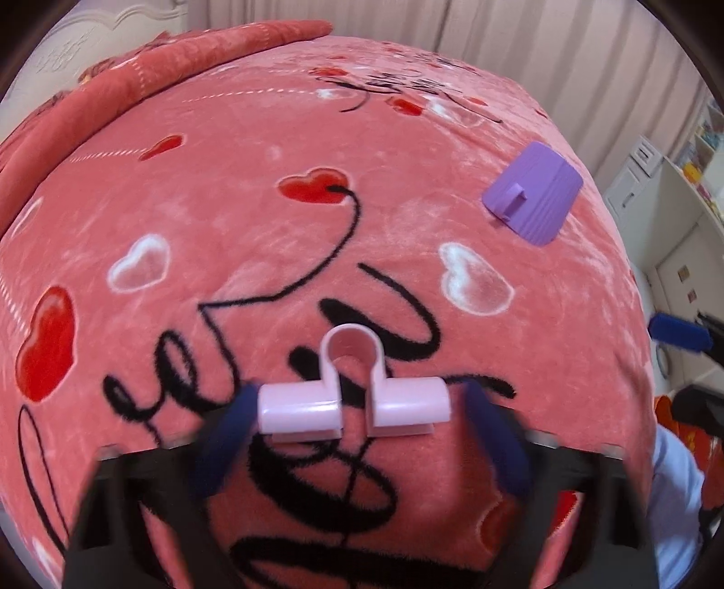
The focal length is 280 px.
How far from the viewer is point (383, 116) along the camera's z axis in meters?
0.256

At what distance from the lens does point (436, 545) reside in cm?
8.1

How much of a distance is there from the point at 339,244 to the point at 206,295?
0.076 metres

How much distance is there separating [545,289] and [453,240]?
6.9 centimetres

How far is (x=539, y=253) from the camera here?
0.166m

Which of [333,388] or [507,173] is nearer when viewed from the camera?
[333,388]

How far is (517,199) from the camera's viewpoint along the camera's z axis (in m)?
0.164

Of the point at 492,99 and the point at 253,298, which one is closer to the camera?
the point at 253,298

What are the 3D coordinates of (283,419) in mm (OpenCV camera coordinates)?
(-25, 36, 86)

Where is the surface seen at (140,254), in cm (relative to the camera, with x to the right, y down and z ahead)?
(-14.0, -3.6, 13.5)

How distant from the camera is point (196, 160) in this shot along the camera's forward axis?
0.190 metres

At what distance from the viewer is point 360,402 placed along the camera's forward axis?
0.111 meters

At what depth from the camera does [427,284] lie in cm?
14.1

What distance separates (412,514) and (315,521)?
0.126ft

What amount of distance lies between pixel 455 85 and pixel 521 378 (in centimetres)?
63.3

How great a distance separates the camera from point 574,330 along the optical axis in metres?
0.137

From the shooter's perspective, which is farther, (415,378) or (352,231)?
(352,231)
